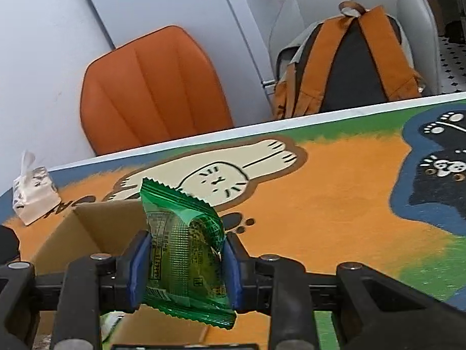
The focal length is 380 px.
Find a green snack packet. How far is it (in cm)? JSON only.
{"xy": [182, 254], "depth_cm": 13.0}
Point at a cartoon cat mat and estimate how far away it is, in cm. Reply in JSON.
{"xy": [377, 201], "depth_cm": 35.2}
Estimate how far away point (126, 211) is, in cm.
36.6
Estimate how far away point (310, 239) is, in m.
0.35
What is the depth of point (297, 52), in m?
0.89
